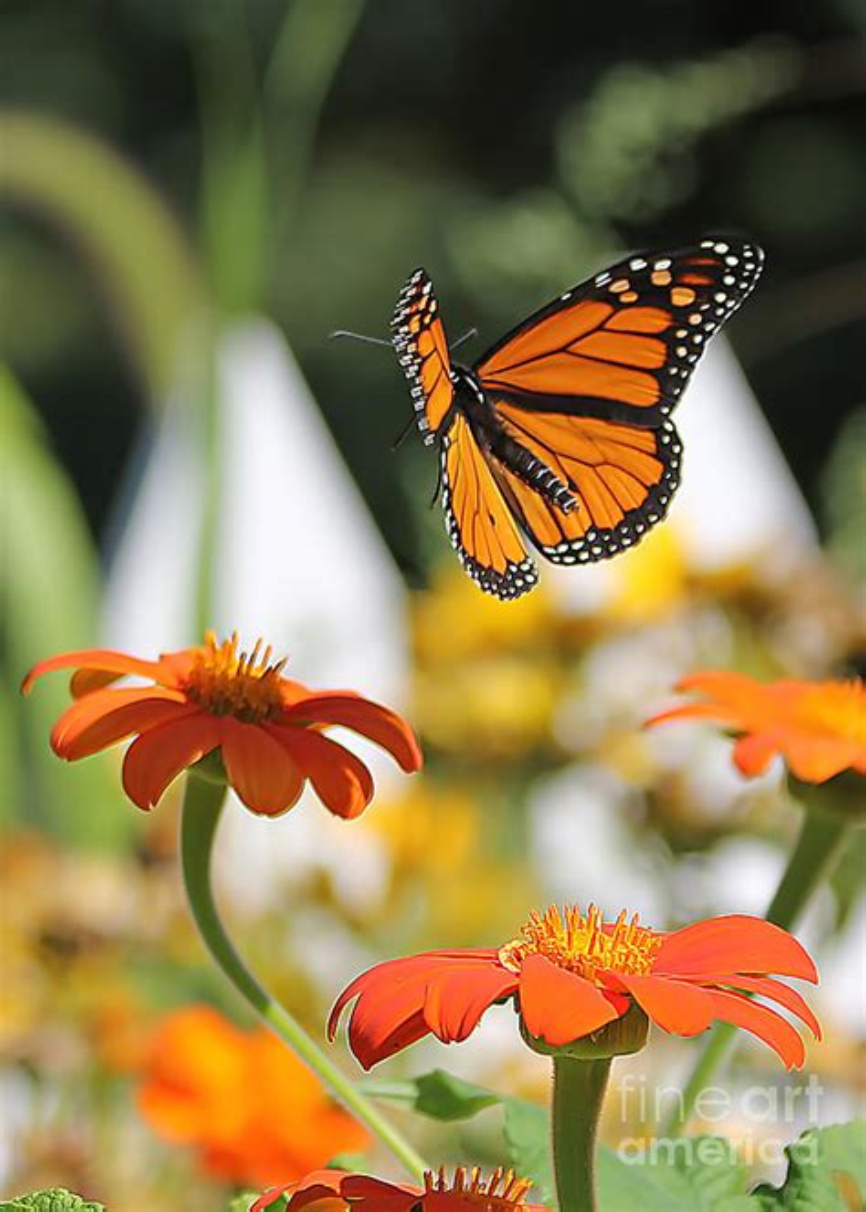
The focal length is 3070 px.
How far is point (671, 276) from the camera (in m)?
0.586
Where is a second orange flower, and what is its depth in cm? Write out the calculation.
Position in the image: (223, 723)
Endpoints: (22, 687), (421, 760)
Span in the image = √((421 - 22)² + (760 - 687)²) = 406 px
Real span ≈ 6.3 cm
Depth = focal length × real span / span in the image = 3070 × 6.3 / 406 = 47.6 cm
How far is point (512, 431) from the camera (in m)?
0.585
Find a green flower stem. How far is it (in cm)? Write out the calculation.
Position in the image: (247, 984)
Endpoints: (185, 791), (415, 1178)
Span in the image = √((415 - 185)² + (1178 - 791)²) = 450 px
Real span ≈ 7.0 cm
Depth = focal length × real span / span in the image = 3070 × 7.0 / 450 = 47.8 cm
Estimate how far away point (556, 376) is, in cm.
57.7
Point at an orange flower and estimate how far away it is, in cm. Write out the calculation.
Position in the image: (587, 982)
Endpoints: (338, 1001), (813, 968)
Span in the image = √((813 - 338)² + (1001 - 968)²) = 476 px
Real span ≈ 6.2 cm
Depth = focal length × real span / span in the image = 3070 × 6.2 / 476 = 40.0 cm
